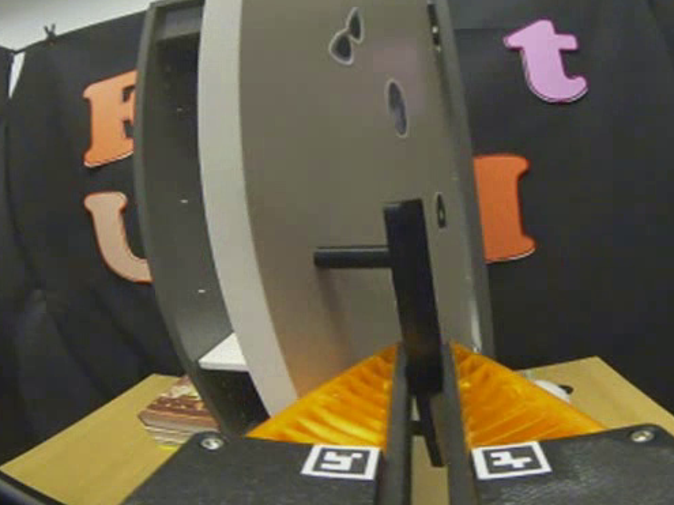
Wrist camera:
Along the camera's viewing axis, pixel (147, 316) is 116 cm out.
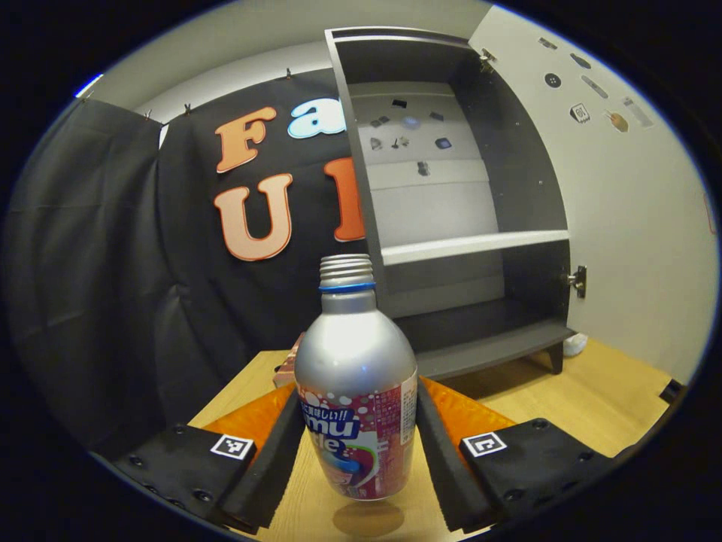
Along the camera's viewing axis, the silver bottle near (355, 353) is 10 cm out.
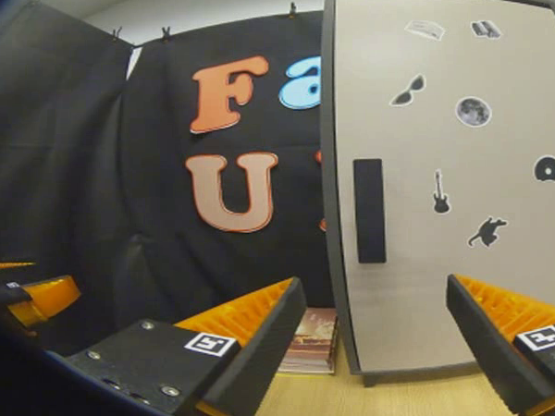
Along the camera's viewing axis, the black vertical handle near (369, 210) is 32 cm out.
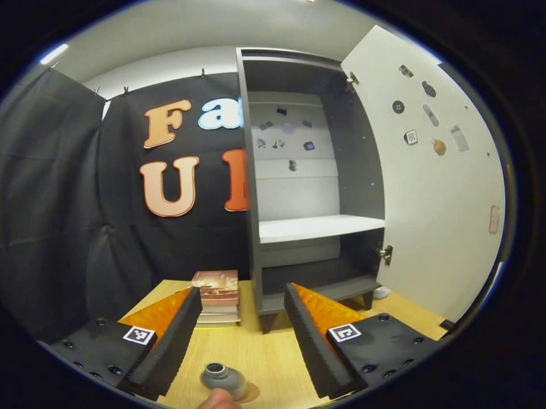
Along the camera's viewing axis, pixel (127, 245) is 70 cm out.
